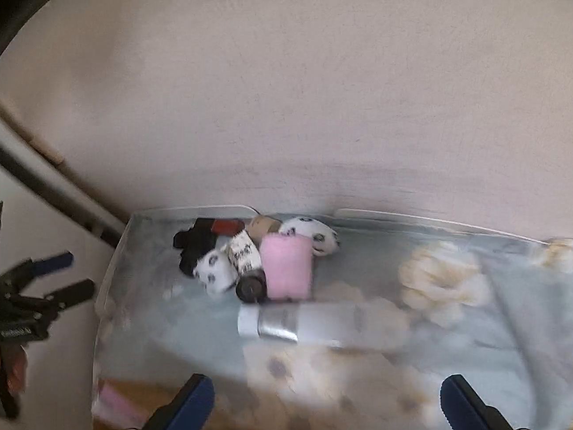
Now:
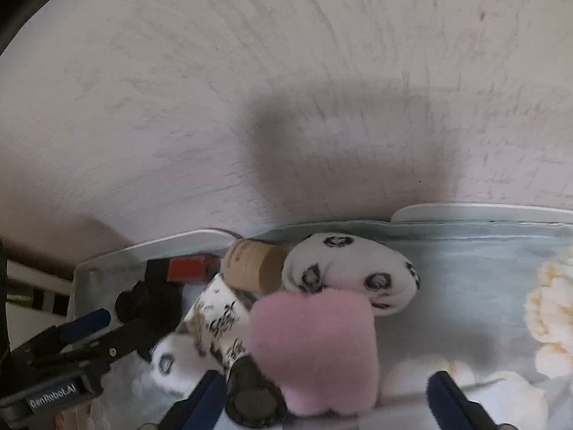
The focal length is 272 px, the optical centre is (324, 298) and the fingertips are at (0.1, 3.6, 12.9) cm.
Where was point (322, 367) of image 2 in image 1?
[285, 273]
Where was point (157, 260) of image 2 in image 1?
[204, 218]
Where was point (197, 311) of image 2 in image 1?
[228, 246]
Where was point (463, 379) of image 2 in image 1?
[359, 297]
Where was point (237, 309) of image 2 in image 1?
[252, 247]
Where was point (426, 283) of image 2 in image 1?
[347, 248]
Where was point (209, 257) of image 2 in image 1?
[239, 222]
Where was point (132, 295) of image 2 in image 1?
[186, 233]
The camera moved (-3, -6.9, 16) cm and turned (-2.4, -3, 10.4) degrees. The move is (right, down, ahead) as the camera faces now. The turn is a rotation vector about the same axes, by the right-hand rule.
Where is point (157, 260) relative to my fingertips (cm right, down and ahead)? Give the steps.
In image 1: (204, 218)
Lens distortion: significant, but it mostly cancels in the depth
With the camera's turn undone = (204, 218) rotated by (2.4, 3, -10.4) degrees = (206, 229)
Disparity in x = 206 - 157 = 49 px
Pixels from centre = 206 - 324 = -118 px
Depth = (focal length * move right - pixels from centre * move ahead) / disparity = (272 * (-3) - (-118) * 16) / 49 = (-816 - (-1888)) / 49 = 1072 / 49 = 21.9 cm
Right of the camera ≈ -15.7 cm
Down from the camera ≈ -3.5 cm
Offset = (right, down, depth) - fingertips = (-15.7, -3.5, 21.9) - (0.1, 3.6, 12.9) = (-15.8, -7.1, 9.0) cm
If I closed now, would that point be between the fingertips? no
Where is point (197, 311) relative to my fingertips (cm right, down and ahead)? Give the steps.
In image 1: (228, 246)
Lens distortion: too large to triangulate
Depth by eye ≈ 16.7 cm
Right of the camera ≈ -8.5 cm
Down from the camera ≈ 0.9 cm
Offset = (right, down, depth) - fingertips = (-8.5, 0.9, 16.7) - (0.1, 3.6, 12.9) = (-8.6, -2.7, 3.8) cm
If I closed now, would that point be between the fingertips? no
